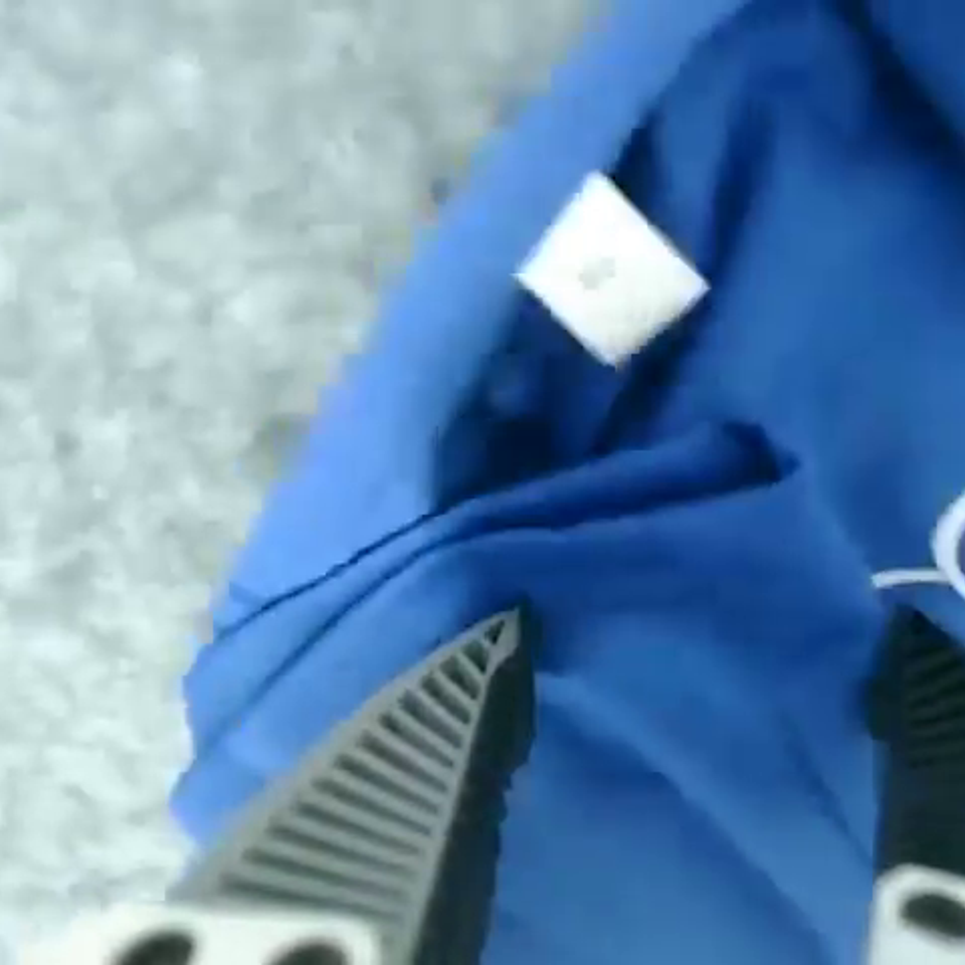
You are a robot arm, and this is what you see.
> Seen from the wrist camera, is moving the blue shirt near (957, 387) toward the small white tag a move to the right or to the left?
left
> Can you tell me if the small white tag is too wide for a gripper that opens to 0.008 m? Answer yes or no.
yes
